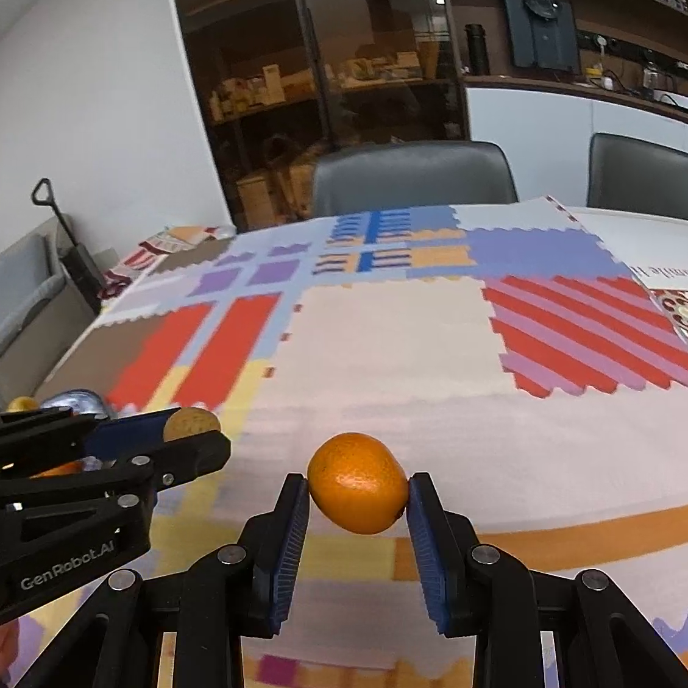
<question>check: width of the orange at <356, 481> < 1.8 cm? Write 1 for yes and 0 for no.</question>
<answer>0</answer>
